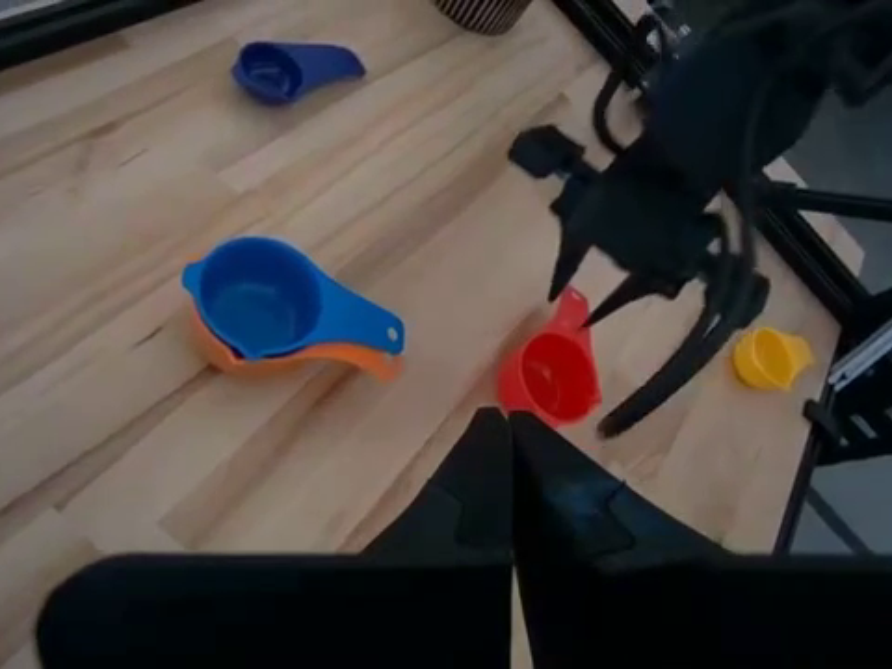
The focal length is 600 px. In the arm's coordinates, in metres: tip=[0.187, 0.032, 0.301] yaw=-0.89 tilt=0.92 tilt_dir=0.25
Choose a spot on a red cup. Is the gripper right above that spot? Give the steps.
Red cup: at (550, 370)
Spot straight below the gripper: (223, 580)
Error right in the image ~ 0.230 m
Error up in the image ~ 0.171 m
Image right, in the arm's axes = (cos(yaw), sin(yaw)) = (cos(-0.89), sin(-0.89)) = (0.629, -0.777)
Image up, in the arm's axes = (-sin(yaw), cos(yaw)) = (0.777, 0.629)
Move = error right * image right + error up * image up = 0.230 * (0.629, -0.777) + 0.171 * (0.777, 0.629) = (0.278, -0.071) m
New position = tip + move = (0.187, 0.032) + (0.278, -0.071) = (0.465, -0.039) m
Distance to move = sqrt(0.278**2 + (-0.071)**2) = 0.287 m
Lined up (within 0.02 m)? 0.287 >= 0.02, so no
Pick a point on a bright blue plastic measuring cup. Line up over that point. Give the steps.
Bright blue plastic measuring cup: at (274, 305)
Spot straight below the gripper: (223, 580)
Error right in the image ~ -0.001 m
Error up in the image ~ 0.167 m
Image right, in the arm's axes = (cos(yaw), sin(yaw)) = (cos(-0.89), sin(-0.89)) = (0.629, -0.777)
Image up, in the arm's axes = (-sin(yaw), cos(yaw)) = (0.777, 0.629)
Move = error right * image right + error up * image up = -0.001 * (0.629, -0.777) + 0.167 * (0.777, 0.629) = (0.129, 0.106) m
New position = tip + move = (0.187, 0.032) + (0.129, 0.106) = (0.316, 0.138) m
Distance to move = sqrt(0.129**2 + 0.106**2) = 0.167 m
Lined up already (within 0.02 m)? 0.167 >= 0.02, so no
